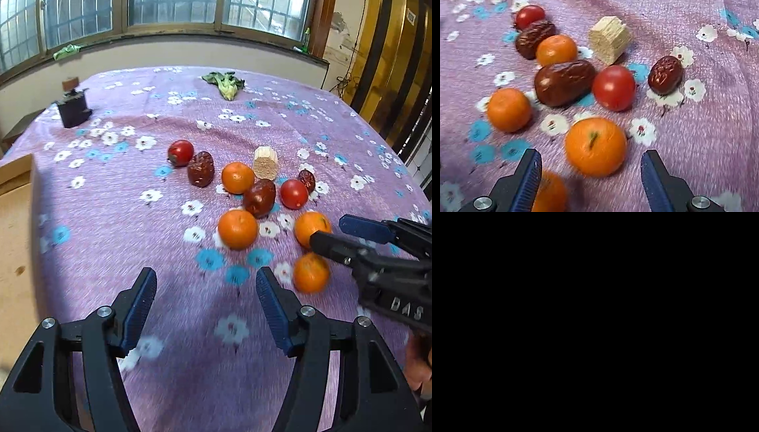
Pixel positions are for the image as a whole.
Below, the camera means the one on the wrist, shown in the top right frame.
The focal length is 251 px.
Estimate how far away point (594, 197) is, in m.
0.140
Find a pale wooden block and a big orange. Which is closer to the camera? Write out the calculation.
Pale wooden block: at (608, 43), depth: about 18.8 cm
Big orange: at (594, 147), depth: about 13.3 cm
Depths: 13.3 < 18.8
Closer: big orange
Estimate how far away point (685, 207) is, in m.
0.075
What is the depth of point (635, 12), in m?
0.221
